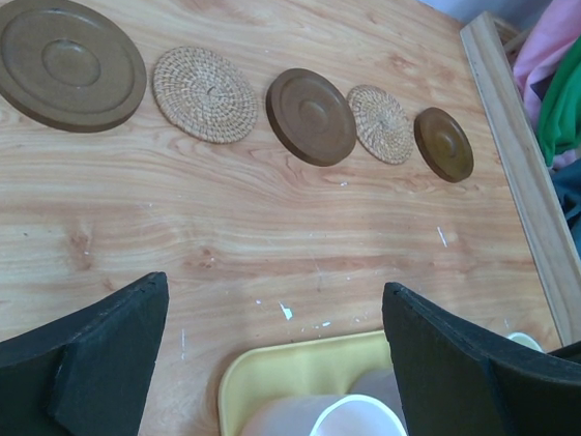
sideways move to the woven coaster at (203, 93) (inches):
left by 3
sideways move to the dark coaster at (60, 62) (inches):
left by 6
jaw tips to the woven coaster at (203, 93) forward along the gripper's axis (inches):
10
the dark coaster at (60, 62) camera depth (inches):
12
